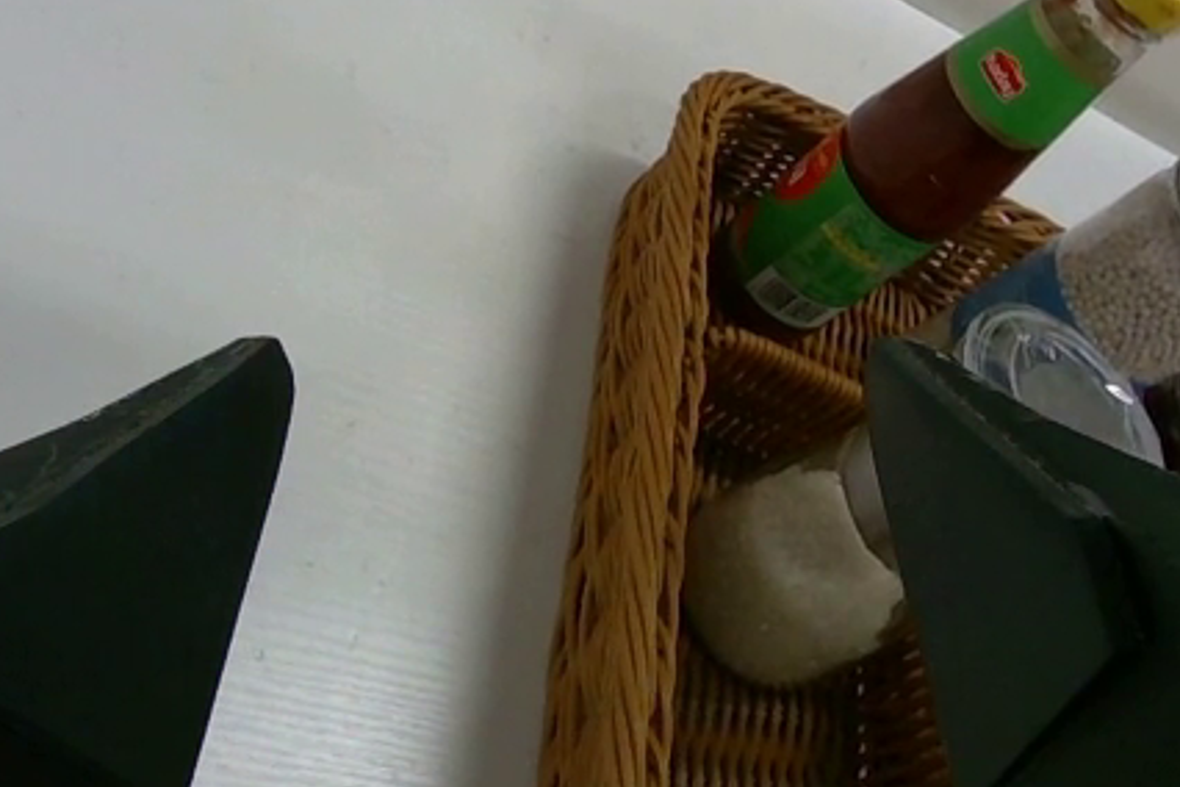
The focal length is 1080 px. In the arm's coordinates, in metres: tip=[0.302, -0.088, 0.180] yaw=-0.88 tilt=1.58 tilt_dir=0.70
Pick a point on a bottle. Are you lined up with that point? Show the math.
Bottle: at (923, 156)
Spot straight below the gripper: (241, 696)
Gap right in the picture ≈ 0.142 m
Gap up in the picture ≈ 0.148 m
Picture right, in the arm's axes = (cos(yaw), sin(yaw)) = (cos(-0.88), sin(-0.88)) = (0.637, -0.771)
Picture up, in the arm's axes = (-sin(yaw), cos(yaw)) = (0.771, 0.637)
Move = gap right × picture right + gap up × picture up = 0.142 × (0.637, -0.771) + 0.148 × (0.771, 0.637) = (0.205, -0.015) m
New position = tip + move = (0.302, -0.088) + (0.205, -0.015) = (0.507, -0.103) m
Length of the move = √(0.205² + (-0.015)²) = 0.206 m
Lined up (within 0.02 m)? 0.206 ≥ 0.02, so no
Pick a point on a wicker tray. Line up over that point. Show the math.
Wicker tray: at (691, 780)
Spot straight below the gripper: (241, 696)
Gap right in the picture ≈ 0.124 m
Gap up in the picture ≈ -0.005 m
Picture right, in the arm's axes = (cos(yaw), sin(yaw)) = (cos(-0.88), sin(-0.88)) = (0.637, -0.771)
Picture up, in the arm's axes = (-sin(yaw), cos(yaw)) = (0.771, 0.637)
Move = gap right × picture right + gap up × picture up = 0.124 × (0.637, -0.771) + (-0.005) × (0.771, 0.637) = (0.075, -0.099) m
New position = tip + move = (0.302, -0.088) + (0.075, -0.099) = (0.377, -0.187) m
Length of the move = √(0.075² + (-0.099)²) = 0.124 m
Already lined up (within 0.02 m)? 0.124 ≥ 0.02, so no
